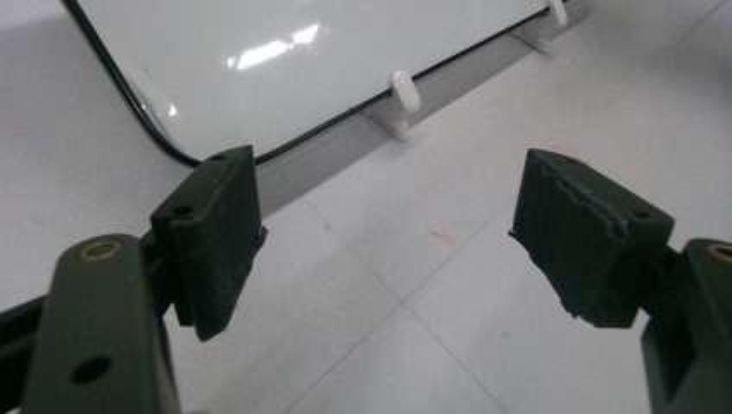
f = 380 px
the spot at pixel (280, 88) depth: 16.3 cm
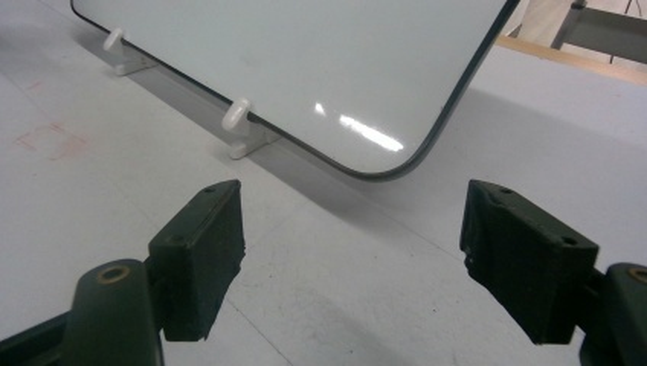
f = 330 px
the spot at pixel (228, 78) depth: 22.3 cm
